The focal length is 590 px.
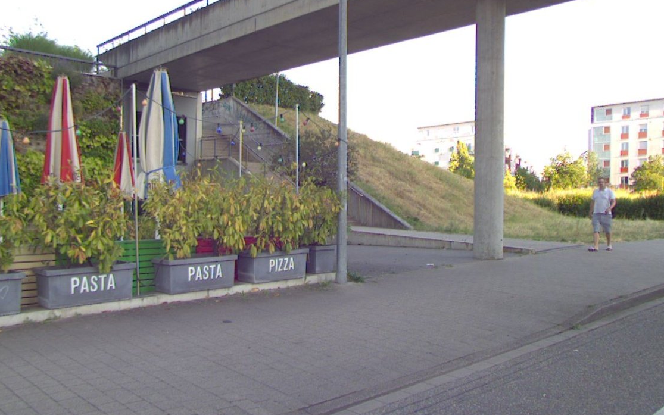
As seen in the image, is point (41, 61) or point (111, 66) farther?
point (111, 66)

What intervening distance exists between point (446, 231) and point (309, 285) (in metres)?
11.1

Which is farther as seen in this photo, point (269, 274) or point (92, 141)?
point (92, 141)

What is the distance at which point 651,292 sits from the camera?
870 centimetres

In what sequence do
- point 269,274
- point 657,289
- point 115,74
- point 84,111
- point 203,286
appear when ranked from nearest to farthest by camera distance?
point 203,286
point 269,274
point 657,289
point 84,111
point 115,74

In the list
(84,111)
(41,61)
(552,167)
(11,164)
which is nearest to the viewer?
(11,164)

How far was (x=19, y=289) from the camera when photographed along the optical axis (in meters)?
6.43

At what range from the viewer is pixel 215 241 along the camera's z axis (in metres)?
7.81

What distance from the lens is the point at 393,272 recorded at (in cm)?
994

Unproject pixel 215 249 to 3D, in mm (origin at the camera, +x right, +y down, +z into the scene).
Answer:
(-1586, 544, 7903)

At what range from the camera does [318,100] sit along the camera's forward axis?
104 feet

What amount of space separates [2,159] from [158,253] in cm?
984

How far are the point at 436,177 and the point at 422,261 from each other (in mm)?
18307

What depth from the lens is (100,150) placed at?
20339 millimetres

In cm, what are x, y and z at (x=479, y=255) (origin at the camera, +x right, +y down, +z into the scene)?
(308, 96, 1276)

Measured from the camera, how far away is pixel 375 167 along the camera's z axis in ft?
85.7

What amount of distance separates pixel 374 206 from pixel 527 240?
6.20m

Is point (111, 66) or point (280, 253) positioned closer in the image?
point (280, 253)

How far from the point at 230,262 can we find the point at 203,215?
2.29 ft

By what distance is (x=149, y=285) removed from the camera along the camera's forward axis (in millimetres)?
8133

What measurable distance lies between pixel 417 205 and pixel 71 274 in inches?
691

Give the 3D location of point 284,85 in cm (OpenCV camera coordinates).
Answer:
(-243, -592, 2964)

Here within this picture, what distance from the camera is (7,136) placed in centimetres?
1501
